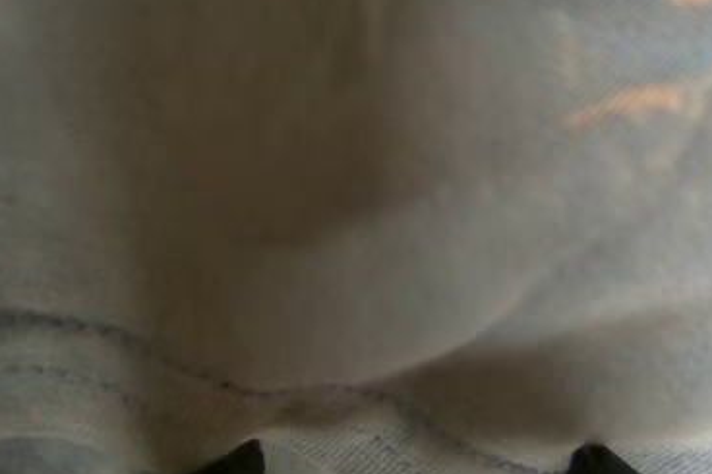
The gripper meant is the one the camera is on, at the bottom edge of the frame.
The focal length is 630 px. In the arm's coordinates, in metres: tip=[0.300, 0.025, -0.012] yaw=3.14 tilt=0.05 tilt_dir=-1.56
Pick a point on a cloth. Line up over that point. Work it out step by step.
Cloth: at (428, 188)
Going straight down, the gripper lands at: (410, 453)
Offset right in the picture ≈ 0.002 m
Offset up in the picture ≈ 0.043 m
Picture right, in the arm's axes = (cos(yaw), sin(yaw)) = (cos(3.14), sin(3.14)) = (-1.000, 0.002)
Picture up, in the arm's axes = (-sin(yaw), cos(yaw)) = (-0.002, -1.000)
Move = offset right * picture right + offset up * picture up = 0.002 * (-1.000, 0.002) + 0.043 * (-0.002, -1.000) = (-0.002, -0.043) m
Goal = tip + move = (0.300, 0.025) + (-0.002, -0.043) = (0.298, -0.018) m
Length of the move = sqrt((-0.002)^2 + (-0.043)^2) = 0.043 m
Lined up to begin with (within 0.02 m)? 0.043 >= 0.02, so no
